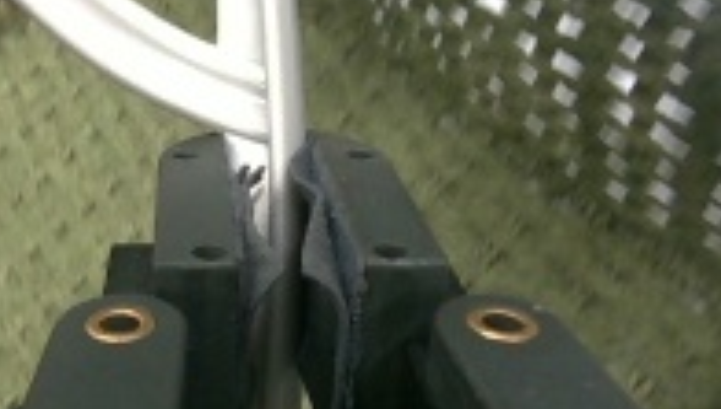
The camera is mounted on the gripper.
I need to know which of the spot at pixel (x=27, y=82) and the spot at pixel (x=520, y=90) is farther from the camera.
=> the spot at pixel (x=27, y=82)
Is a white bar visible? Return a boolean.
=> true
